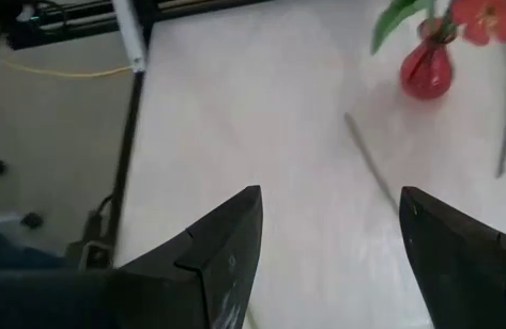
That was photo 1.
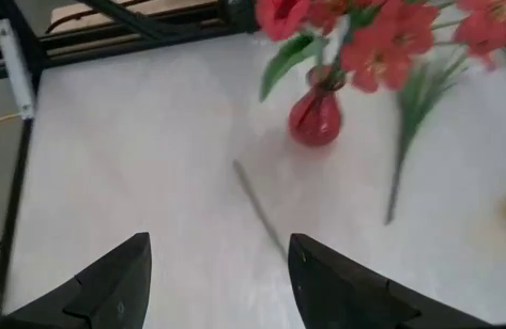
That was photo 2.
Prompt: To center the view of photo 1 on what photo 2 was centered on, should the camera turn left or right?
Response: right

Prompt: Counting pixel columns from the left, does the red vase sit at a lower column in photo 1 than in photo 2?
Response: no

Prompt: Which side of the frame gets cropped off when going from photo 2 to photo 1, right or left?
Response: right

